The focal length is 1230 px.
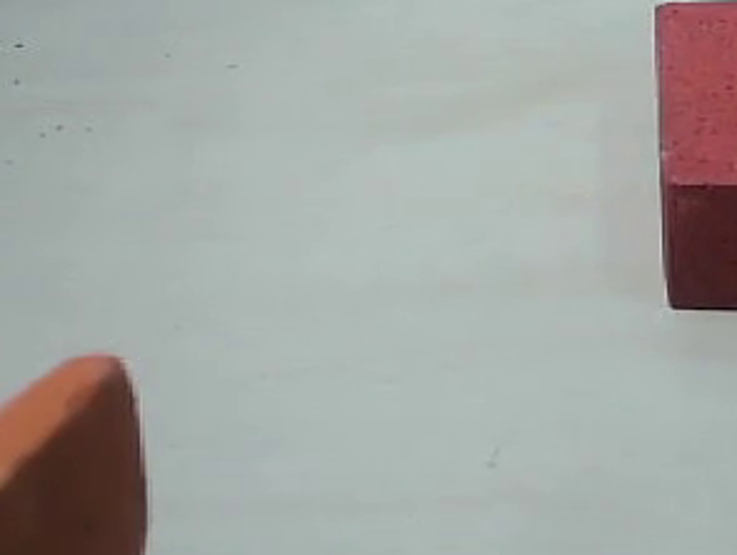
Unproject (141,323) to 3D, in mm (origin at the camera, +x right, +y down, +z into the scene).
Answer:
(-78, 15, 444)

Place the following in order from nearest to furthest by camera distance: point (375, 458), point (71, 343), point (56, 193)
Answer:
point (375, 458), point (71, 343), point (56, 193)

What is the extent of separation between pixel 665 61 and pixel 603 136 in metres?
0.066

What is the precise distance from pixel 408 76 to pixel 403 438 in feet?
0.736

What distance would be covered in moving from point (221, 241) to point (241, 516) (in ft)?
0.441

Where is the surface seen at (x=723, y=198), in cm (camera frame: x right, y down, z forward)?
(10.9, -2.3, 36.9)

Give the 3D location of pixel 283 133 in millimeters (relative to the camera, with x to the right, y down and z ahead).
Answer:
(-36, -61, 530)

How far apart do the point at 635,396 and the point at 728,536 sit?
0.188 feet

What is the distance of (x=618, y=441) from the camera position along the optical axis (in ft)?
1.196

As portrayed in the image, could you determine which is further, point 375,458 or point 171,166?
point 171,166

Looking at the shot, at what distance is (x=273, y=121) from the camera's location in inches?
21.30

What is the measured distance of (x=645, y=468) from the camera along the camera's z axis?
35.5 cm

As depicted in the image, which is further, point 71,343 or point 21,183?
point 21,183

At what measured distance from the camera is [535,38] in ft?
1.864

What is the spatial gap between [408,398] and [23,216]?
0.197m

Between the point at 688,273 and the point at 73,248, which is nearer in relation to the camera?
the point at 688,273

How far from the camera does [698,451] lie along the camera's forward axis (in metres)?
0.356

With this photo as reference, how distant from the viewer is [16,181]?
0.530 metres

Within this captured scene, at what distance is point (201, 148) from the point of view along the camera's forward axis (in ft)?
1.739

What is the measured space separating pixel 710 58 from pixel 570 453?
6.19 inches

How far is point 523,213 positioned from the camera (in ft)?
1.503

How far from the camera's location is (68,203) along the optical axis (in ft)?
1.676

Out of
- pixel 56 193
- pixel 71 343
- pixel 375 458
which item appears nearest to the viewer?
pixel 375 458
